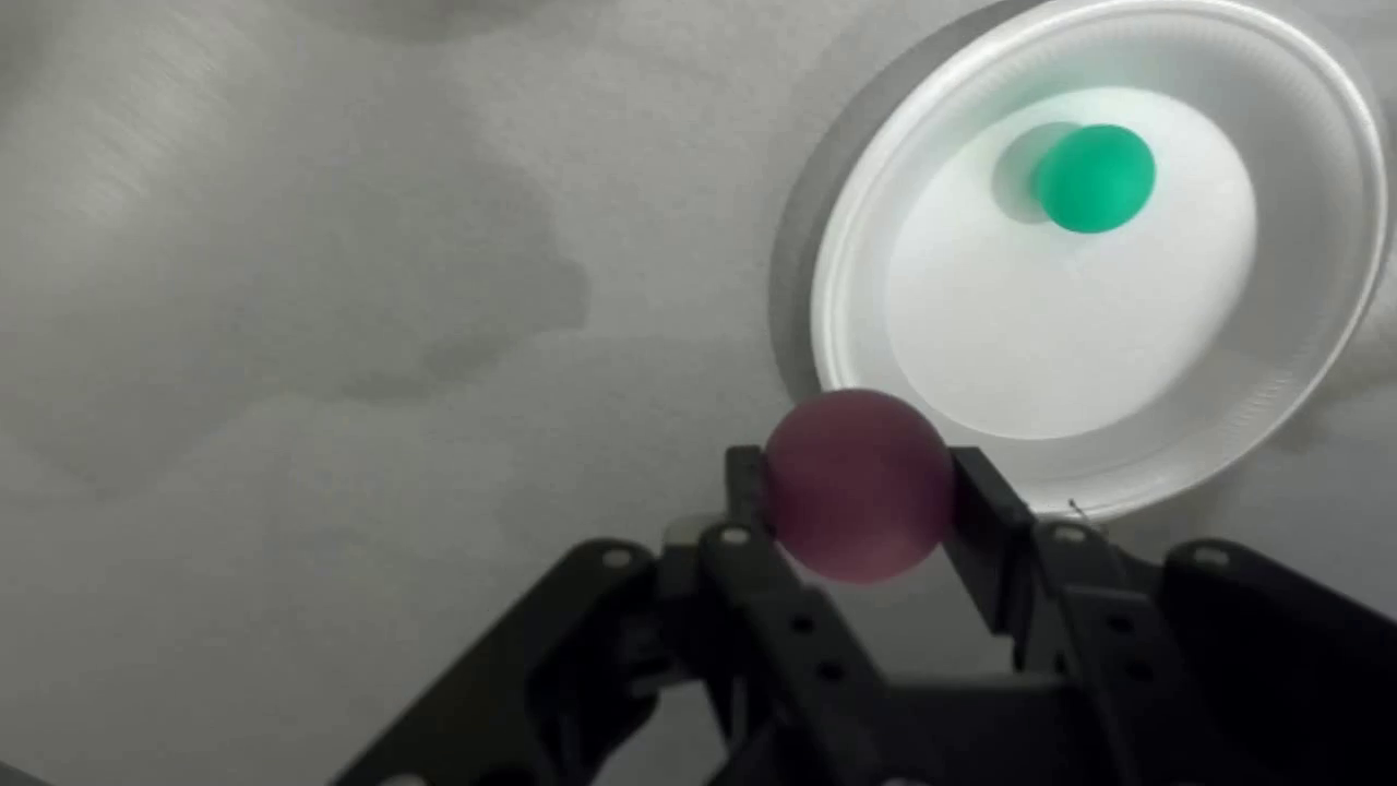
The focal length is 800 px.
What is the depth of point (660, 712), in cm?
45.3
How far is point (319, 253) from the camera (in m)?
0.33
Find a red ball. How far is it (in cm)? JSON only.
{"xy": [860, 476], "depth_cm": 14.5}
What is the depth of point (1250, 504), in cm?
39.3
